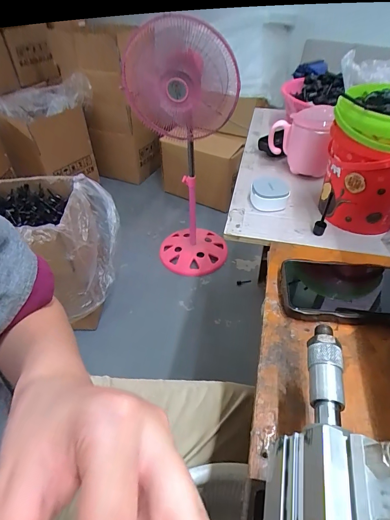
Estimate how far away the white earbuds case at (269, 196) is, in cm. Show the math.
Opposite edges: (249, 194), (290, 194)
Actual size ≈ 6.2 cm
Size in pixels = 290 - 249 = 41 px
Focal length ≈ 320 px
Depth = focal length * actual size / size in pixels = 320 * 6.2 / 41 = 48.4 cm
